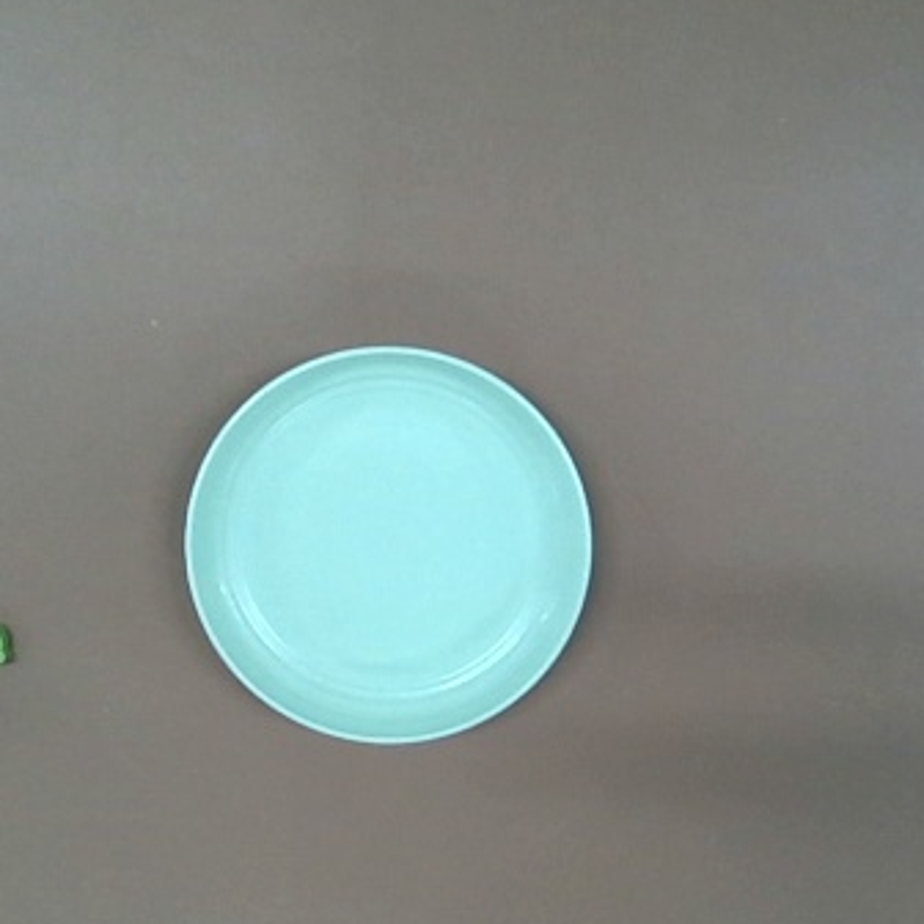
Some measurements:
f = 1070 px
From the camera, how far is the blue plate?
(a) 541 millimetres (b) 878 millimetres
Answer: a
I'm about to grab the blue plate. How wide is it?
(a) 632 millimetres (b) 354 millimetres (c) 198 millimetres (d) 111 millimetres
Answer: c
